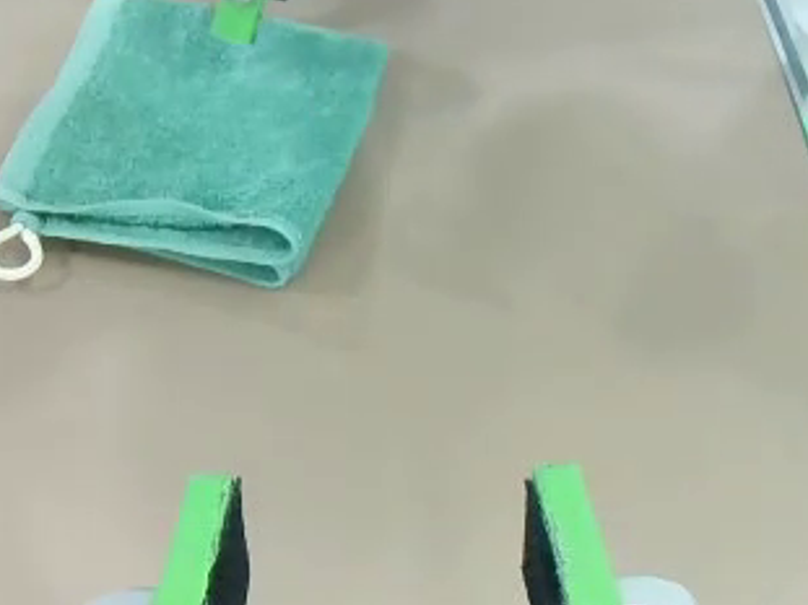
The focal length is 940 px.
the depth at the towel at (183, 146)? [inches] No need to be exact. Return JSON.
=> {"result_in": 20}
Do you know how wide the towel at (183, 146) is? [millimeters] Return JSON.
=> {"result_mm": 175}
